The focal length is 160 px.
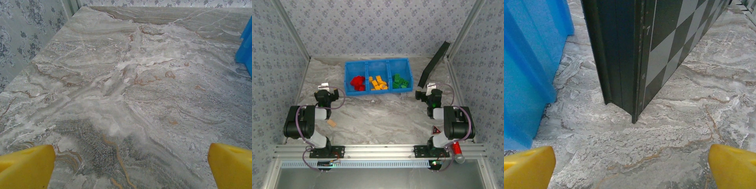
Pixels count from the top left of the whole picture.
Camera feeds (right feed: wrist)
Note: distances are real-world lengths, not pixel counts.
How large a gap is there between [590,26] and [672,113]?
121 millimetres

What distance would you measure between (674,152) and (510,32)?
0.543ft

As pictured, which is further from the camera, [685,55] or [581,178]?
[685,55]

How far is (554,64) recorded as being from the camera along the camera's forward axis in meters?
0.202

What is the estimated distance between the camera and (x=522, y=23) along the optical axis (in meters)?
0.128

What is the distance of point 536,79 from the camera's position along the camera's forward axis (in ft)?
0.469

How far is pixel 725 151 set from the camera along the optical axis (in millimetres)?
79

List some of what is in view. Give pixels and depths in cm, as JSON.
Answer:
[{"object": "black slab", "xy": [634, 50], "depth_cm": 9.5}]

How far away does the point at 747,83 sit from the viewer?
199 mm

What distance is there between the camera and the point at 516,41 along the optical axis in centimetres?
11.5

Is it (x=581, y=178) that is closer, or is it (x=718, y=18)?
(x=581, y=178)

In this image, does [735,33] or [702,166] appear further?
[735,33]

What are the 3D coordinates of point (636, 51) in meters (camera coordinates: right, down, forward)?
(0.004, -0.026, 0.095)

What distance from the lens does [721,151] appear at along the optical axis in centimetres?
8.2

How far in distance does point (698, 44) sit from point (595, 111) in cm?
19.4

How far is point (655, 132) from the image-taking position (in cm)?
16.0

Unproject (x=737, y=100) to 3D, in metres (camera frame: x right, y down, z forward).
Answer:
(0.128, 0.007, 0.184)

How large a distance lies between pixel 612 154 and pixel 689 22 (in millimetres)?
150
